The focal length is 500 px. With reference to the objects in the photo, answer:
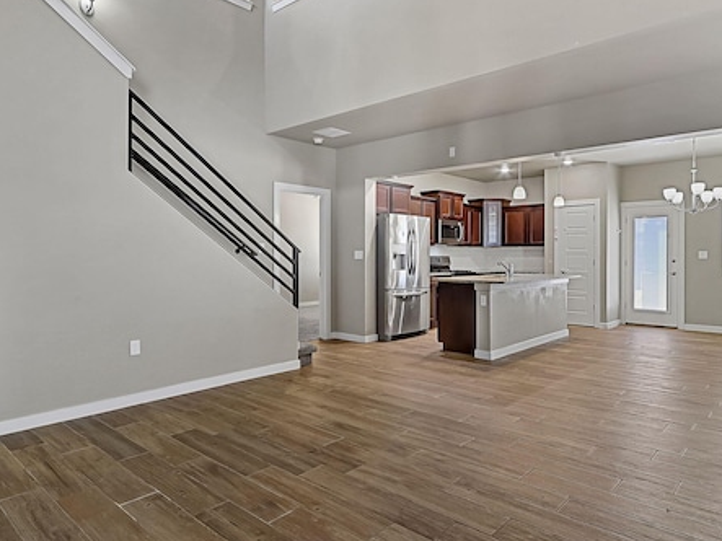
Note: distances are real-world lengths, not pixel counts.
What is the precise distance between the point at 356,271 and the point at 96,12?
4.01 meters

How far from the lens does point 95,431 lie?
12.3 feet

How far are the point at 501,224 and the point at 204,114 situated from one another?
6225 millimetres

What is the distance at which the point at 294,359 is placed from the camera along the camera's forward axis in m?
5.46

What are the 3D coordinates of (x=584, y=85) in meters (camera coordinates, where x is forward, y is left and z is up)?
(4.21, -2.00, 1.65)

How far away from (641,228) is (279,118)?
6.33 metres

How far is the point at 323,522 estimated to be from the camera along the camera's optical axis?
2366mm

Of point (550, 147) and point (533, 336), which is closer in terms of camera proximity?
point (550, 147)

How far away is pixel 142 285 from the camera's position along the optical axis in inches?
171

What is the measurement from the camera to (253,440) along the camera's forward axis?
11.2ft

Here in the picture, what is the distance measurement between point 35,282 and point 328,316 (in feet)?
12.9

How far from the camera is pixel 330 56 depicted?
207 inches

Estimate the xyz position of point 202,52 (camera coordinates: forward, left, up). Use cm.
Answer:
(565, 172, 241)

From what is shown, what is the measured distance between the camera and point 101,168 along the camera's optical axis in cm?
412

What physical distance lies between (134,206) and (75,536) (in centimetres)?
261

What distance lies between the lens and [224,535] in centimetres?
231

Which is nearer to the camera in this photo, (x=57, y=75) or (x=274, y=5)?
(x=57, y=75)

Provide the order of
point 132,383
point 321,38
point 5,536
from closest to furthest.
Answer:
1. point 5,536
2. point 132,383
3. point 321,38

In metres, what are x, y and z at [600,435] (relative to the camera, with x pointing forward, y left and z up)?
(3.25, -1.61, -1.11)

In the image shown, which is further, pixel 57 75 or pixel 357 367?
pixel 357 367

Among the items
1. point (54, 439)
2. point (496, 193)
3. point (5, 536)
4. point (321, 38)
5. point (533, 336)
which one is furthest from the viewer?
point (496, 193)

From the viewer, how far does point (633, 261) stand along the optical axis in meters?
8.31

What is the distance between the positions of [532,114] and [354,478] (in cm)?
401
